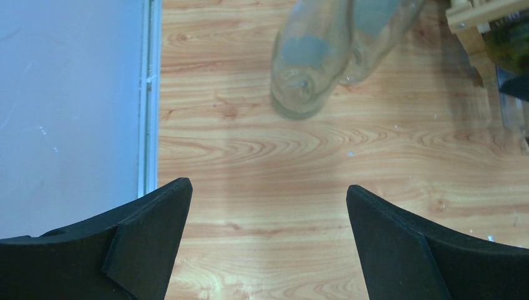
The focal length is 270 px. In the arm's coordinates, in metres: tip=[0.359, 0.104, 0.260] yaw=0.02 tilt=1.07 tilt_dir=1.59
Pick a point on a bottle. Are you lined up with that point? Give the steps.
Bottle: at (311, 55)
Spot straight below the gripper: (270, 199)
Error right in the image ≈ 0.037 m
Error up in the image ≈ 0.128 m
Image right, in the arm's axes = (cos(yaw), sin(yaw)) = (cos(0.02), sin(0.02)) = (1.000, 0.020)
Image up, in the arm's axes = (-sin(yaw), cos(yaw)) = (-0.020, 1.000)
Move = error right × image right + error up × image up = 0.037 × (1.000, 0.020) + 0.128 × (-0.020, 1.000) = (0.034, 0.129) m
Goal = tip + move = (0.359, 0.104) + (0.034, 0.129) = (0.393, 0.233) m
Length of the move = √(0.034² + 0.129²) = 0.133 m
Lined up (within 0.02 m)? 0.133 ≥ 0.02, so no
